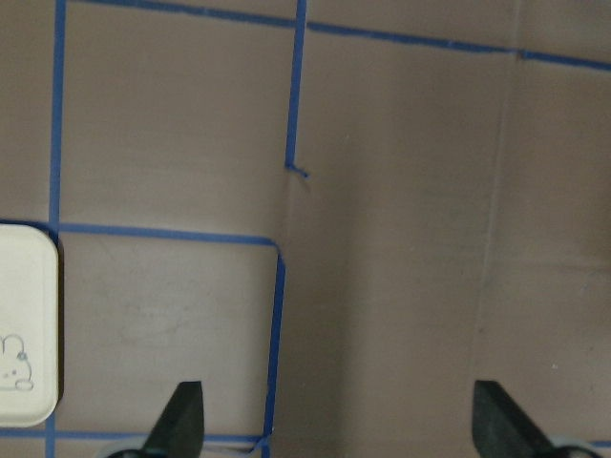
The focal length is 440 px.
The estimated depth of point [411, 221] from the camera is 0.505 meters.
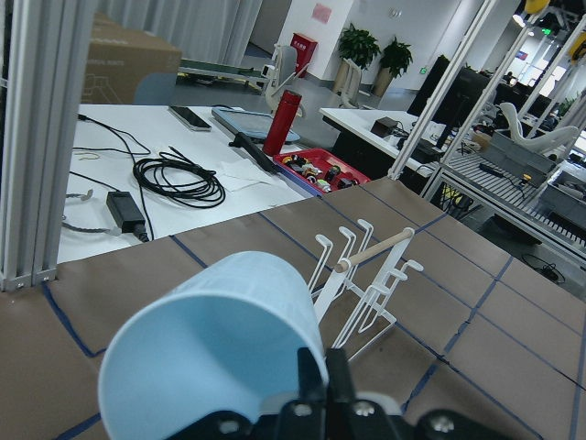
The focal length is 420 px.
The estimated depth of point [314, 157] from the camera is 1.561 meters.
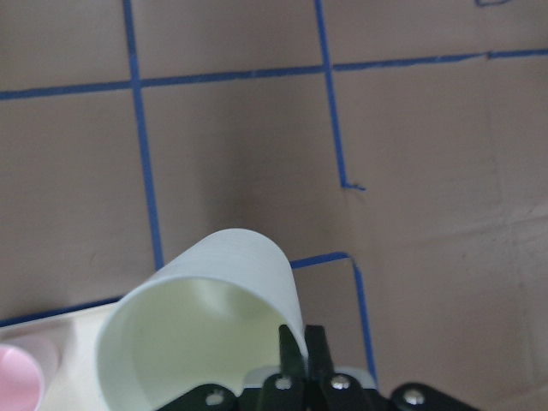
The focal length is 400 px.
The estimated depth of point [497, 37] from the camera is 0.587 meters.
